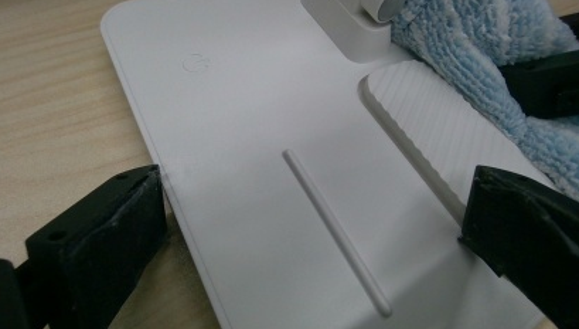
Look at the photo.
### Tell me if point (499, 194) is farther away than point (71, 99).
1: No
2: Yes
1: No

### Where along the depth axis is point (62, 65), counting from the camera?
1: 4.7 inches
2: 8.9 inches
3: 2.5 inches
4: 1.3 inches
1: 4.7 inches

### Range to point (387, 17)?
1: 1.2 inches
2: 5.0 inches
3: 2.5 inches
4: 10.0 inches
2: 5.0 inches

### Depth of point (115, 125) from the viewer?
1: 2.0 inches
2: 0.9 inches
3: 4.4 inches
3: 4.4 inches

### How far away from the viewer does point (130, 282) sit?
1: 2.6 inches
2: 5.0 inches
1: 2.6 inches

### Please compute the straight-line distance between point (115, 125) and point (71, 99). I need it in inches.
0.8 inches

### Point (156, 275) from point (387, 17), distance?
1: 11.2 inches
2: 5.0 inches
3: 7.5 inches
2: 5.0 inches

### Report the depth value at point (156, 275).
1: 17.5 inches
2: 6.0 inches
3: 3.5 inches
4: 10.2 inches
3: 3.5 inches

